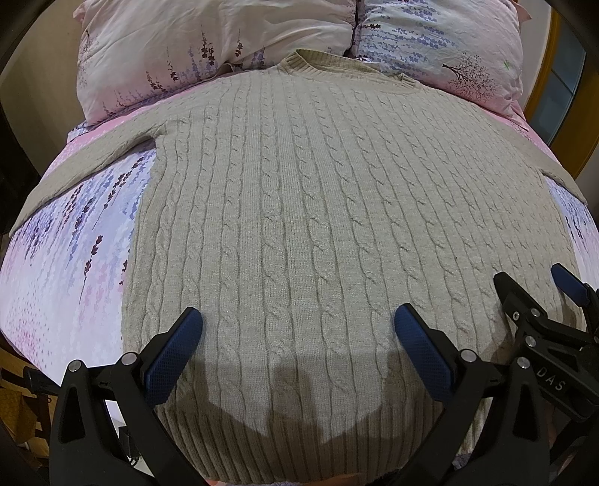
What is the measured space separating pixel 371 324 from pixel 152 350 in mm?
96

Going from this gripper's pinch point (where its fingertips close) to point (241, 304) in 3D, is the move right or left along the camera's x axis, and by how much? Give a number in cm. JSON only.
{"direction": "left", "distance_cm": 2.7}

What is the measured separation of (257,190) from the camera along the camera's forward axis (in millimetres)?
142

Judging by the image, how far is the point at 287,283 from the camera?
11.2 cm

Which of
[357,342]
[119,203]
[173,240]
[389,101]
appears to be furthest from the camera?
[389,101]

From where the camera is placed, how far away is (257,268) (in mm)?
115

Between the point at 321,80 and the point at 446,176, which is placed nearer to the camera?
the point at 446,176

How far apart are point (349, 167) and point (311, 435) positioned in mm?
163

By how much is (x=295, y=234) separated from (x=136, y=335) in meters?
0.10

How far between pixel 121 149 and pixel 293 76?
241 mm

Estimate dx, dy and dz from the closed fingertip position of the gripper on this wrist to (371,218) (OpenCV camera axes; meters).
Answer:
(0.043, -0.051, 0.002)

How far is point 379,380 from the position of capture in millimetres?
89

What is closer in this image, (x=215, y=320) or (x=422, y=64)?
(x=215, y=320)

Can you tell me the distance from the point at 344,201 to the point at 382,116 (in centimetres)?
14.2

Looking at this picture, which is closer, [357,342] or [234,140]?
[357,342]

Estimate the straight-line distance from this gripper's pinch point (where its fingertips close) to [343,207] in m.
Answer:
0.06

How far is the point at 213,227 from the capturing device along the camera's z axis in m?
0.13

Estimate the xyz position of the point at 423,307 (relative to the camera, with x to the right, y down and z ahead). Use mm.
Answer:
(65, 32, 106)

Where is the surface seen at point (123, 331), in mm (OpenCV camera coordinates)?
(-95, 47, 94)

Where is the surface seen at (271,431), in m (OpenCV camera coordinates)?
(-0.012, 0.083, 0.078)

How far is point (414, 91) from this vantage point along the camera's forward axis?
0.863ft

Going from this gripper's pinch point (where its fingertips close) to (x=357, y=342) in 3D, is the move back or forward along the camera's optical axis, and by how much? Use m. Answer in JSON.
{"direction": "back", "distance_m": 0.032}

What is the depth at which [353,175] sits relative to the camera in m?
0.15

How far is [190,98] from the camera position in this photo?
0.805 ft

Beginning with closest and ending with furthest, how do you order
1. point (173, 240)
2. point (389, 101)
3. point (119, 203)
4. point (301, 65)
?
point (173, 240) → point (119, 203) → point (389, 101) → point (301, 65)

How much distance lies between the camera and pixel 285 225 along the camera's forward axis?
0.420ft

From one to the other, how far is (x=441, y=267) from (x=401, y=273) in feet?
0.09
